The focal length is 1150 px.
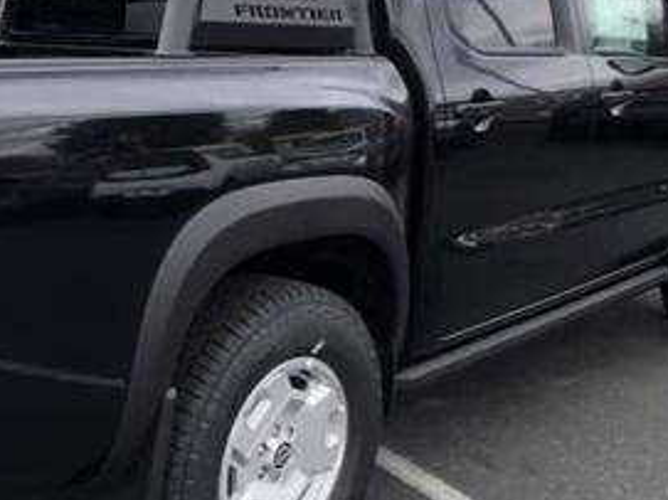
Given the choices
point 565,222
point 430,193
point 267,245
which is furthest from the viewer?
point 565,222

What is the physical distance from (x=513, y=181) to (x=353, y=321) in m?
0.91

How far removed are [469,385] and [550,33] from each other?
1492 mm

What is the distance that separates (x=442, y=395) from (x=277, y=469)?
1.77 m

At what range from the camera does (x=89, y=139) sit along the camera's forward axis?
2241 millimetres

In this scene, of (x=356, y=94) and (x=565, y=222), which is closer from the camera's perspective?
(x=356, y=94)

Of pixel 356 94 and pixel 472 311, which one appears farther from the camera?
pixel 472 311

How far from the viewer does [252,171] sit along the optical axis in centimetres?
262

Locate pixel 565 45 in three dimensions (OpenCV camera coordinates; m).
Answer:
(0.78, -0.69, 3.99)

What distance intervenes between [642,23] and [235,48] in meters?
2.16

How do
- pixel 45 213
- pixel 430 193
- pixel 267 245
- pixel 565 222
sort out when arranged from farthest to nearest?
pixel 565 222
pixel 430 193
pixel 267 245
pixel 45 213

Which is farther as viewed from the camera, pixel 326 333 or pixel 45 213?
pixel 326 333

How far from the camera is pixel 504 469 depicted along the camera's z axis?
3.92 metres

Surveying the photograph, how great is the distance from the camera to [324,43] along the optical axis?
124 inches

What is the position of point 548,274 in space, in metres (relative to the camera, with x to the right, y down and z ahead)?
(0.72, 0.08, 4.02)

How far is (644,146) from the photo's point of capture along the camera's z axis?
443 cm

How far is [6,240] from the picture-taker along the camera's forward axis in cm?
210

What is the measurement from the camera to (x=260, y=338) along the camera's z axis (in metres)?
2.69

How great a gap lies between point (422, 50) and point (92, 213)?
1.35 metres

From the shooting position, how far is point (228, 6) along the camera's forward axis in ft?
9.79

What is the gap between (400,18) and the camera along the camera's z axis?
325 centimetres

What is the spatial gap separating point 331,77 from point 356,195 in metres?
0.31

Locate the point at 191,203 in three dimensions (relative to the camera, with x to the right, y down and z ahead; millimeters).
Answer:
(-309, -101, 2460)
